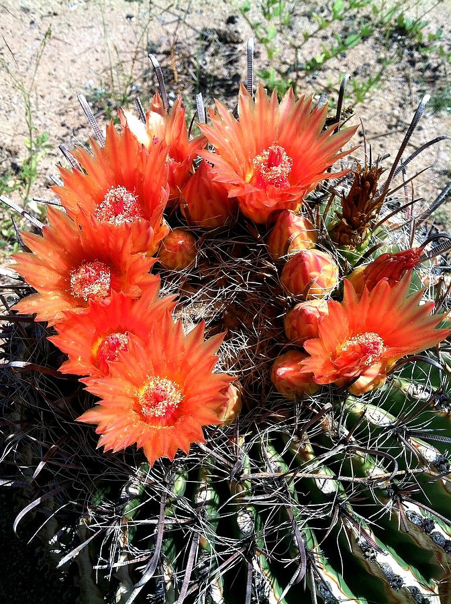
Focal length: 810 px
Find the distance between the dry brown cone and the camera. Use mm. 313
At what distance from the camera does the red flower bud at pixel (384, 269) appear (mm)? 303
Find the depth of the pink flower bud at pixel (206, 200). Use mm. 314
